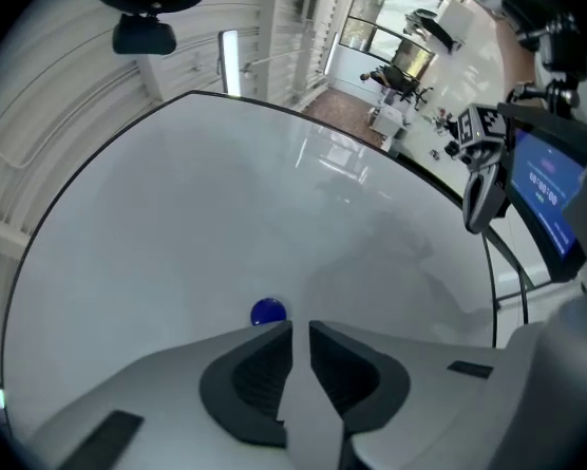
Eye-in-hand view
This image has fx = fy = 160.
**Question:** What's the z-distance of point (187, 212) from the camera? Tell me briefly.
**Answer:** 0.206m.

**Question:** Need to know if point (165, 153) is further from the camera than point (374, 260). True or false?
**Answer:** True

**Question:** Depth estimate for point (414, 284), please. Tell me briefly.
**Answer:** That's 0.190m.

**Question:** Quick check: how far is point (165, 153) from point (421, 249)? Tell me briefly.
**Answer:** Close to 0.489m.

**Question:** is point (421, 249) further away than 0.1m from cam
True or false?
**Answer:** True

